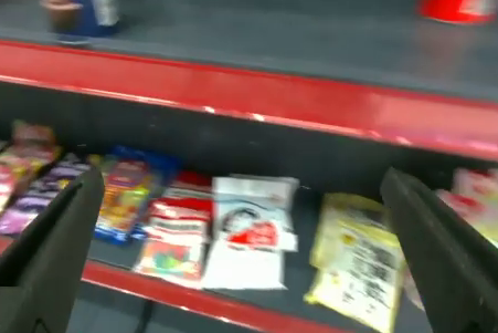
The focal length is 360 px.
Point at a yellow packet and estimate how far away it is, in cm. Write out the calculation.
Location: (358, 283)
Edge pixels: (324, 264), (401, 287)
Apparent span = sqrt((401 - 324)^2 + (287 - 264)^2) = 80 px
True span: about 13.0 cm
Depth = focal length * true span / apparent span = 360 * 13.0 / 80 = 58.5 cm
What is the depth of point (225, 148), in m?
0.783
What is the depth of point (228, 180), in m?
0.718
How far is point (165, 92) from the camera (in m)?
0.338
